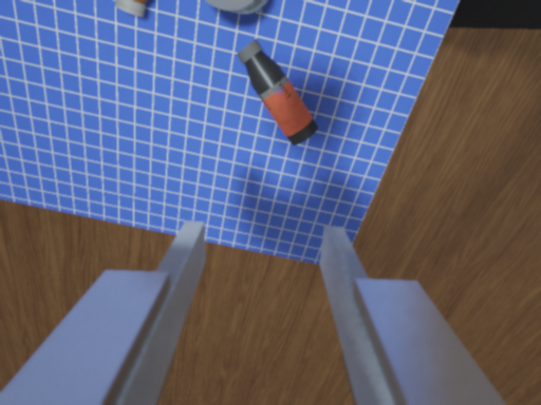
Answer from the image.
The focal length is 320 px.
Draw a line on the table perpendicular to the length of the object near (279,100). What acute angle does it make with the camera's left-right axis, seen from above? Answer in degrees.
40 degrees
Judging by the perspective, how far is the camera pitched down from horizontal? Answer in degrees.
61 degrees
